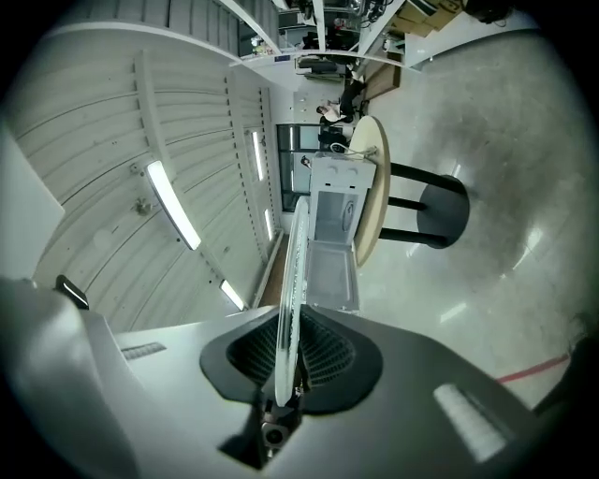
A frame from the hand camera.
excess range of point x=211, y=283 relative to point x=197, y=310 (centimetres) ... 49
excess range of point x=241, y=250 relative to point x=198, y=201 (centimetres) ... 191
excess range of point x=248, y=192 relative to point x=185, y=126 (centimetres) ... 245
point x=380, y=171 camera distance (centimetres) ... 50
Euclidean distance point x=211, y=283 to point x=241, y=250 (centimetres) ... 148
